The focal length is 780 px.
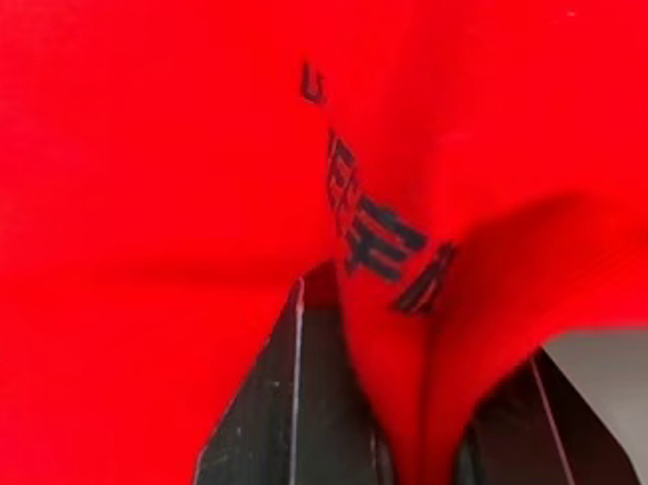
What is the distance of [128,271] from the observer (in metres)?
0.11

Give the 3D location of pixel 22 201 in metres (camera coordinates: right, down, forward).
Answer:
(-0.049, -0.007, 0.126)

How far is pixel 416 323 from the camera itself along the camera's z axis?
0.07 metres

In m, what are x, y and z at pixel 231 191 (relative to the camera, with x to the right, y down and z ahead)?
(-0.012, -0.007, 0.104)

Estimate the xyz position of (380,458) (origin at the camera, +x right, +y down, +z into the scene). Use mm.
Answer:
(4, 17, 62)

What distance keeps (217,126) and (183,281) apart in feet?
0.07

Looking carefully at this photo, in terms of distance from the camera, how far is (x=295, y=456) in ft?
0.20

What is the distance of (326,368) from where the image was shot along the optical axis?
0.222 ft

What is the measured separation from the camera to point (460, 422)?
6.5 centimetres

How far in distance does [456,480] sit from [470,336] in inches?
0.47

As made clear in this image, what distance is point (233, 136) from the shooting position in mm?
105

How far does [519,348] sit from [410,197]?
0.62 inches

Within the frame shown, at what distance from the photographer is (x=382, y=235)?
0.07 meters

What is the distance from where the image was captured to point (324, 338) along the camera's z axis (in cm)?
6.9

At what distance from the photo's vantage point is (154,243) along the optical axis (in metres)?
0.11
